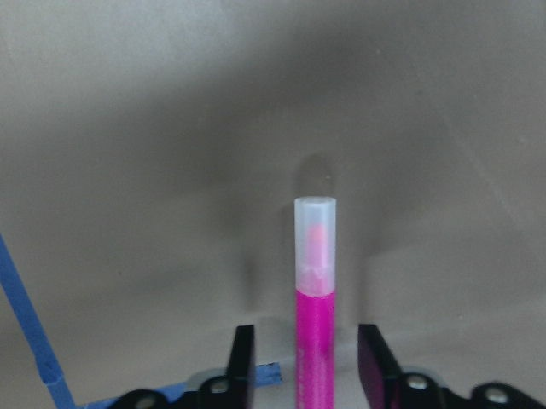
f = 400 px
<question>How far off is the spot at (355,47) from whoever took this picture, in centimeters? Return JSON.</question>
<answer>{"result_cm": 14.3}</answer>
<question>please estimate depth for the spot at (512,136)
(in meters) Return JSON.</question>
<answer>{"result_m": 0.144}</answer>
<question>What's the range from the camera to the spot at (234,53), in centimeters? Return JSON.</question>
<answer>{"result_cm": 14.7}</answer>
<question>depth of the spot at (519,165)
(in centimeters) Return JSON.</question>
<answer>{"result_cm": 14.5}</answer>
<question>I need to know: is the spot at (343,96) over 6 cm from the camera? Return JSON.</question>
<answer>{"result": true}</answer>
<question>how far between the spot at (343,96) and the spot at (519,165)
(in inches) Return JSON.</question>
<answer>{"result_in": 2.7}</answer>
